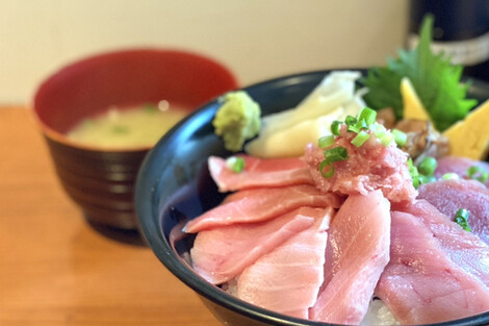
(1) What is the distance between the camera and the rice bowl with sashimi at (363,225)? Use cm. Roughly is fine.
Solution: 43
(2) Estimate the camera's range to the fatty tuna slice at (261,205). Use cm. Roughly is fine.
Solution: 47
